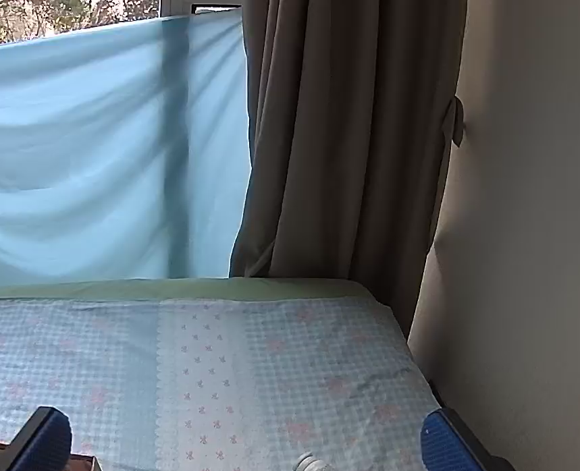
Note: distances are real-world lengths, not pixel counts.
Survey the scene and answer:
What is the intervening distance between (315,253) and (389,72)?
0.47 meters

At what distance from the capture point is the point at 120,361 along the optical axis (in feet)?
2.32

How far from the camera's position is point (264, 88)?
848 mm

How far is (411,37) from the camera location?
79.4cm

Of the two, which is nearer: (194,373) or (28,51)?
(194,373)

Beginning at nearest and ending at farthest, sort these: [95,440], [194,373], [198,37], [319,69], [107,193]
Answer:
1. [95,440]
2. [194,373]
3. [319,69]
4. [198,37]
5. [107,193]

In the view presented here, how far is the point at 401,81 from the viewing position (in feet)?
2.79

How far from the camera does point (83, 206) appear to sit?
1.04 m

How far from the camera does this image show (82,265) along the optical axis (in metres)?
1.10

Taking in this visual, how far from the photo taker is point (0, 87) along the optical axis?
83.9 cm

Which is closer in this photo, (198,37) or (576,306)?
(576,306)

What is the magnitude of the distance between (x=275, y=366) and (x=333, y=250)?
15.26 inches

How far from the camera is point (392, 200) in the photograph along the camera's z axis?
101.7 cm

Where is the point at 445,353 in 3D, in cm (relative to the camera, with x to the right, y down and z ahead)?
(40.7, 29.0, 98.5)

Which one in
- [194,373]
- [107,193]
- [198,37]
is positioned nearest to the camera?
[194,373]

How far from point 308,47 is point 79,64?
567 millimetres

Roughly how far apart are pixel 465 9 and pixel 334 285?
728 millimetres

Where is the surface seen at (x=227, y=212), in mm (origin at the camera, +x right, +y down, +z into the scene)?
(-171, -66, 1140)

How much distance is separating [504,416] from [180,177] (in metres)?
0.98

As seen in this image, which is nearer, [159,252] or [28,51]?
[28,51]

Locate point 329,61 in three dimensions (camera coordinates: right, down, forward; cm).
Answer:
(8.6, -35.8, 79.2)

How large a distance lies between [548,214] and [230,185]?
0.78 m

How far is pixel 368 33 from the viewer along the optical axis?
0.77m
